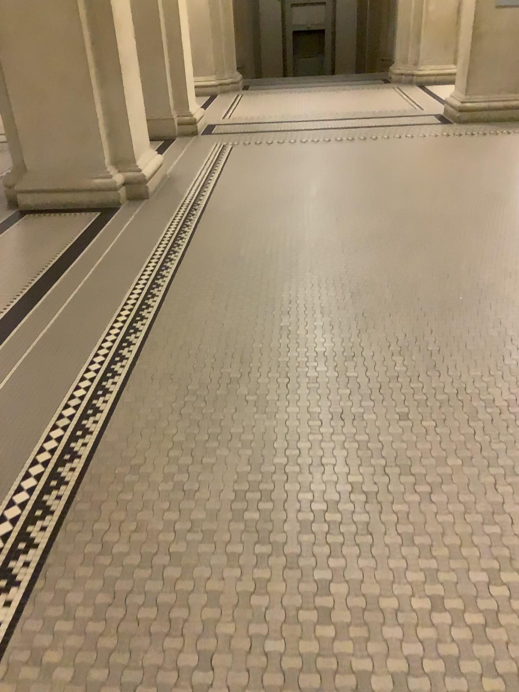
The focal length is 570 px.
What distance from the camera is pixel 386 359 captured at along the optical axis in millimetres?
2410

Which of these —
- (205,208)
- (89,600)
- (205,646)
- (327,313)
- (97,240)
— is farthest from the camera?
(205,208)

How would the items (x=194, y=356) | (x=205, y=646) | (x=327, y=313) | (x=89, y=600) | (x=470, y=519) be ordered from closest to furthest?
(x=205, y=646) < (x=89, y=600) < (x=470, y=519) < (x=194, y=356) < (x=327, y=313)

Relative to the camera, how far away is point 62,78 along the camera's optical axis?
4.13 meters

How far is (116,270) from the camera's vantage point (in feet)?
11.2

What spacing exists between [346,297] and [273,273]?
20.0 inches

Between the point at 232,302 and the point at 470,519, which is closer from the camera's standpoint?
the point at 470,519

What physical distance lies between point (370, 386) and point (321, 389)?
0.19 meters

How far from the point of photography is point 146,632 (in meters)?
1.39

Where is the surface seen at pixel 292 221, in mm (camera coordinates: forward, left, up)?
(4012, -235, 816)

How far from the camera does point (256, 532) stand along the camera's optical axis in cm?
164

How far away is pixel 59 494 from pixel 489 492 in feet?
4.34

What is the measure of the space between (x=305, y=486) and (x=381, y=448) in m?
0.31

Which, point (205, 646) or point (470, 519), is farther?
point (470, 519)

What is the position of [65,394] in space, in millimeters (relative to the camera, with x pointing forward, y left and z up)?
(2287, 770, -224)

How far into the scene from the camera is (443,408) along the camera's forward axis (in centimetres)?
211

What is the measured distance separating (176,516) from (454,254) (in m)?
2.42

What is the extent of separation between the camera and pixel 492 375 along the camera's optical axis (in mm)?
2270

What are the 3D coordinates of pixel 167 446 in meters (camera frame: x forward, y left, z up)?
(1.99, 0.31, -0.37)

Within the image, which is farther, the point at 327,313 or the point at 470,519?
the point at 327,313

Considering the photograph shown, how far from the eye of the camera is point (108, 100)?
430 cm

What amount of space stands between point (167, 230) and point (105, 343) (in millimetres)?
1573

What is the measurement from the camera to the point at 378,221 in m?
3.93
